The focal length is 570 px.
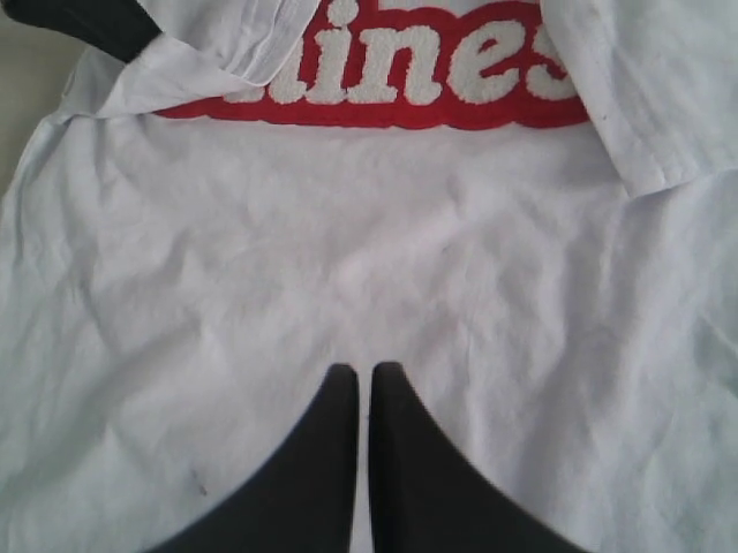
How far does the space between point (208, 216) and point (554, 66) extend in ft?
0.603

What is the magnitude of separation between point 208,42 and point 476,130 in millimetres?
174

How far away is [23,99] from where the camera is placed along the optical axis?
14.97 inches

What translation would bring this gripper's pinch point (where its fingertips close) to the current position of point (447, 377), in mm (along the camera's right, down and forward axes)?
(34, 19, 114)

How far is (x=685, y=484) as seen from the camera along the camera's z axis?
196 mm

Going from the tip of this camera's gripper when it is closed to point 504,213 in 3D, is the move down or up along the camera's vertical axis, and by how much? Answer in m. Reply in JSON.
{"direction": "up", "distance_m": 0.049}

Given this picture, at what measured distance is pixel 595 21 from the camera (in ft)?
0.781

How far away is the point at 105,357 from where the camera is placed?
296mm

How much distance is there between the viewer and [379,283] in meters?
0.257

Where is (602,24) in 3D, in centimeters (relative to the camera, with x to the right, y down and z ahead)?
(9.7, -9.4, 23.7)

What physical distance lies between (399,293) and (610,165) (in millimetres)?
102

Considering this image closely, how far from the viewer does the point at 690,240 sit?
0.710ft

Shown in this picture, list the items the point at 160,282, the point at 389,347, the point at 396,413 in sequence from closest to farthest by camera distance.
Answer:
the point at 396,413
the point at 389,347
the point at 160,282

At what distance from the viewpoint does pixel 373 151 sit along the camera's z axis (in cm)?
27.8

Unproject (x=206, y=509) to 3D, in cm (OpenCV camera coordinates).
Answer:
(-7.0, 11.4, 25.3)

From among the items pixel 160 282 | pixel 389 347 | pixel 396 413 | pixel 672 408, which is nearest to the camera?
pixel 396 413

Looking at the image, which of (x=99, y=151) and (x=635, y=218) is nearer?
(x=635, y=218)

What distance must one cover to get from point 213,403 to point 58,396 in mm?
95

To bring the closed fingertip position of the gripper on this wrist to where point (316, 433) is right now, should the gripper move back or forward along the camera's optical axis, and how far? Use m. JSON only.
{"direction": "back", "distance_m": 0.033}

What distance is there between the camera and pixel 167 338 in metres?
0.286

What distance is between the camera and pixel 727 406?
198 mm

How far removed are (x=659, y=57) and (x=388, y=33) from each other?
0.130 meters

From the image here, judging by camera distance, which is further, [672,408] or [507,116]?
[507,116]

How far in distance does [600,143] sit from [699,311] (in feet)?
0.252

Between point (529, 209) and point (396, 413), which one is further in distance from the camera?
point (529, 209)

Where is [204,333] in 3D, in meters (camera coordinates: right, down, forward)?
(-0.079, 0.040, 0.280)

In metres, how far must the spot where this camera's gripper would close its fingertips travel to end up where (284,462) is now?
0.042
